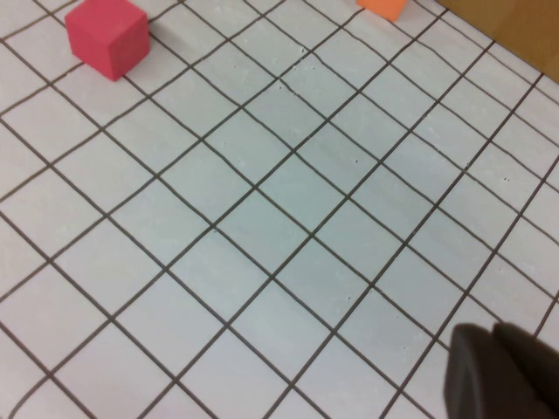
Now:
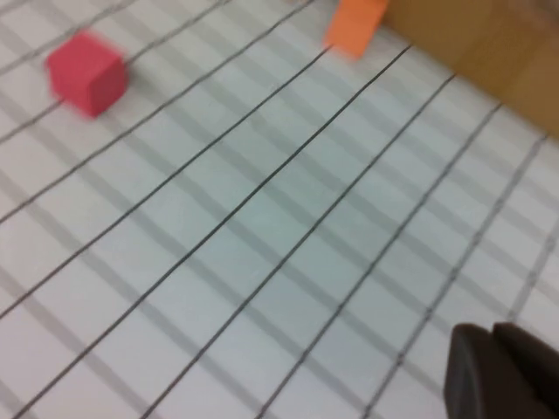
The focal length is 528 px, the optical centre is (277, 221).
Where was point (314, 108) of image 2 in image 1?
[346, 74]
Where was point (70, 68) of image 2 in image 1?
[93, 23]
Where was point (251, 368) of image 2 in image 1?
[283, 342]
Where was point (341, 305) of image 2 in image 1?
[374, 279]
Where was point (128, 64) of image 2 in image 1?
[152, 22]
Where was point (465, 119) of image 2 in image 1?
[505, 88]
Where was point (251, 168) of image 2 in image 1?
[283, 132]
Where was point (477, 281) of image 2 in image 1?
[518, 257]
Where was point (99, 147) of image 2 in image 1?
[122, 110]
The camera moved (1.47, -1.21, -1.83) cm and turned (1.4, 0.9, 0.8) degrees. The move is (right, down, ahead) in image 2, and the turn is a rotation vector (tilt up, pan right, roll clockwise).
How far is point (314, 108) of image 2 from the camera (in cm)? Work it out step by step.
Match in image 1: (346, 74)
Lens distortion: small
With the camera's turn undone = (346, 74) rotated by (-1.4, -0.9, -0.8) degrees = (335, 87)
Shift in x = 335 - 314 = 21 px
Pixels from centre = 335 - 277 = 58 px
Depth = (focal length * move right - pixels from centre * move ahead) / shift = (528 * 1.47 - 58 * (-1.83)) / 21 = (776.16 - (-106.14)) / 21 = 882.3 / 21 = 42.0 cm
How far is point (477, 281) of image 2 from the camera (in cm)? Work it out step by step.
Match in image 1: (518, 257)
Lens distortion: small
With the camera's turn undone = (518, 257) rotated by (-1.4, -0.9, -0.8) degrees = (509, 266)
Shift in x = 509 - 477 = 32 px
Pixels from centre = 509 - 277 = 232 px
Depth = (focal length * move right - pixels from centre * move ahead) / shift = (528 * 1.47 - 232 * (-1.83)) / 32 = (776.16 - (-424.56)) / 32 = 1200.72 / 32 = 37.5 cm
